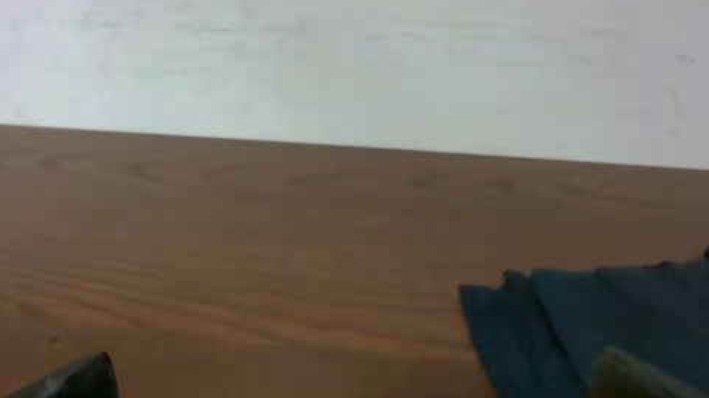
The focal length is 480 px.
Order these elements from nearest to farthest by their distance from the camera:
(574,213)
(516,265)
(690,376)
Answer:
(690,376) < (516,265) < (574,213)

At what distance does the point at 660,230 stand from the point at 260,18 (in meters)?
0.472

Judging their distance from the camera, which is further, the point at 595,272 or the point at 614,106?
the point at 614,106

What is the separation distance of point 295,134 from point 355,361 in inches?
14.40

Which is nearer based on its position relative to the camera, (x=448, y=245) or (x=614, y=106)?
(x=448, y=245)

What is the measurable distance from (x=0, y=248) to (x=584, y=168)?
60.8 cm

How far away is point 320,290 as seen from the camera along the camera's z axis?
0.374 m

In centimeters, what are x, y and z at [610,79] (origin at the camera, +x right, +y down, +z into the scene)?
(28.0, -13.1, 53.2)

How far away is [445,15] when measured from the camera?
525mm

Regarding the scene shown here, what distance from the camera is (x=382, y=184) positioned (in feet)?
1.733

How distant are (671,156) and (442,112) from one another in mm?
271

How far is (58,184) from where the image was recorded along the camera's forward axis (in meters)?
0.516

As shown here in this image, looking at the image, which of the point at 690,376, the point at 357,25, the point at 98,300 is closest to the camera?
the point at 690,376

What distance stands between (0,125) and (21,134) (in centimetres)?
5.6

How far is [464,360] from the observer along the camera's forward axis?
12.41 inches

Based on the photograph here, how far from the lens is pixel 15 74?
24.91 inches

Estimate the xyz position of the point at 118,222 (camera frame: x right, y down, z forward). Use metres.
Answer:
(-0.224, 0.022, 0.453)

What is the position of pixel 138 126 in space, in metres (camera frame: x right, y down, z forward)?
(-0.288, -0.096, 0.644)

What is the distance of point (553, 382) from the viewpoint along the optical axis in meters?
0.292

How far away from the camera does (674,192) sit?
20.58 inches

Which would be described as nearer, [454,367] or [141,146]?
[454,367]

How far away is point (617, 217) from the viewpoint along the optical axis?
475mm

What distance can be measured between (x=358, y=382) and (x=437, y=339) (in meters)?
0.066
